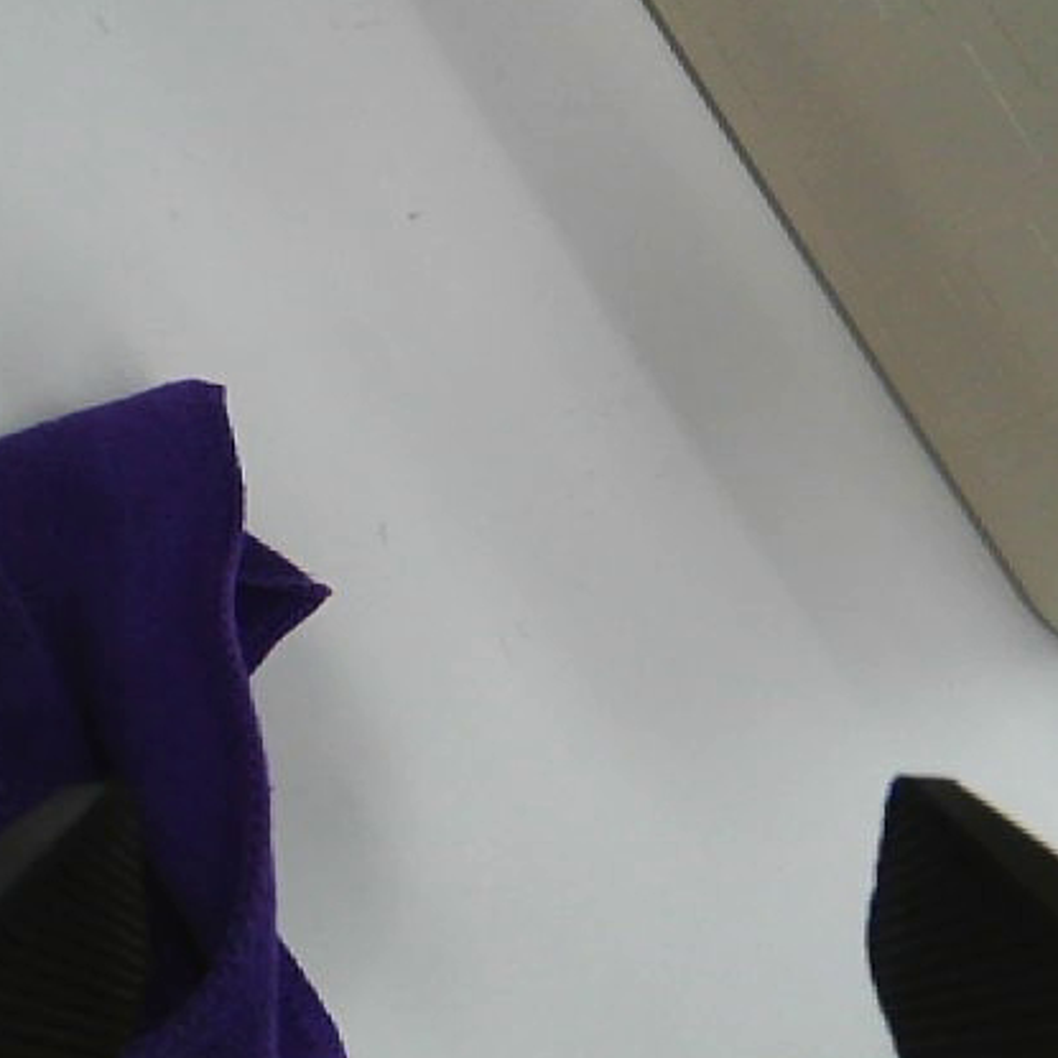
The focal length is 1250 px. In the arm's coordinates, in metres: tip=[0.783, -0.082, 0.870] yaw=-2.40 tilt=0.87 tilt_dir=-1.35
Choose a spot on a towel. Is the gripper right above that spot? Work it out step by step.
Towel: pixel (11, 620)
Spot straight below the gripper: (93, 943)
Offset right in the picture ~ -0.026 m
Offset up in the picture ~ 0.053 m
Picture right, in the arm's axes = (cos(yaw), sin(yaw)) = (cos(-2.40), sin(-2.40)) = (-0.737, -0.675)
Picture up, in the arm's axes = (-sin(yaw), cos(yaw)) = (0.675, -0.737)
Move = offset right * picture right + offset up * picture up = -0.026 * (-0.737, -0.675) + 0.053 * (0.675, -0.737) = (0.055, -0.022) m
Target = tip + move = (0.783, -0.082) + (0.055, -0.022) = (0.838, -0.104) m
Distance to move = sqrt(0.055**2 + (-0.022)**2) = 0.059 m
Lined up (within 0.02 m)? 0.059 >= 0.02, so no
